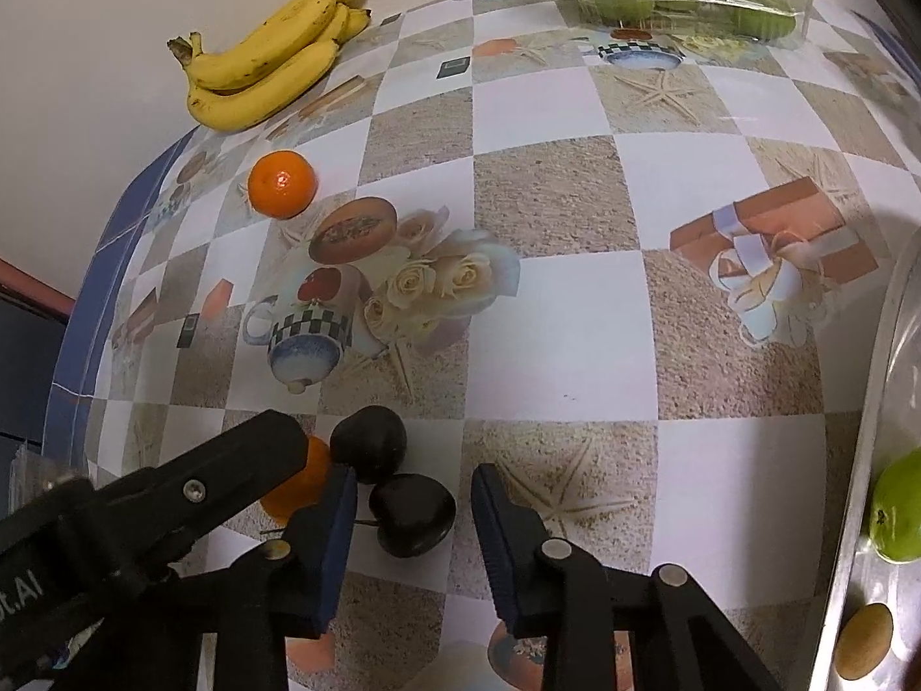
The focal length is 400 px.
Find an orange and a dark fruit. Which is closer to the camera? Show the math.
Orange: pixel (283, 182), depth ≈ 19.1 cm
Dark fruit: pixel (370, 441), depth ≈ 12.9 cm
Compare the depths: 12.9 < 19.1
Closer to the camera: dark fruit
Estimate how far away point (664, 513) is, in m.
0.098
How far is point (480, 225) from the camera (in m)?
0.156
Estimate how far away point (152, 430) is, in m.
0.232
